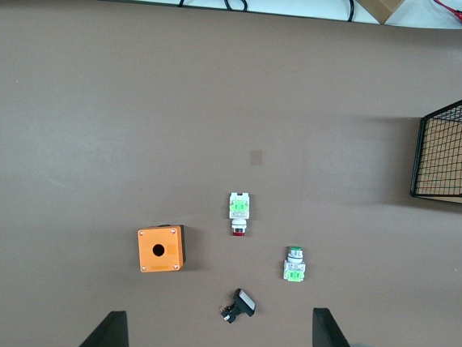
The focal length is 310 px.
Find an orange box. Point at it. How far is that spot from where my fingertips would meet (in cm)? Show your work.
Where the fingertips would meet: pixel (222, 316), depth ≈ 16.4 cm
Orange box: pixel (161, 243), depth ≈ 56.2 cm
Forward = object depth - fingertip depth = 56.2 - 16.4 = 39.8 cm
Right of the fingertips ≈ -13.4 cm
Down from the fingertips ≈ 1.9 cm
Total distance = √(forward² + right² + down²) = √(39.8² + (-13.4)² + 1.9²) = 42.0 cm
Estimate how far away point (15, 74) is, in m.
0.616
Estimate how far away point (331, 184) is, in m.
0.619
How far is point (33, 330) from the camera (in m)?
0.628
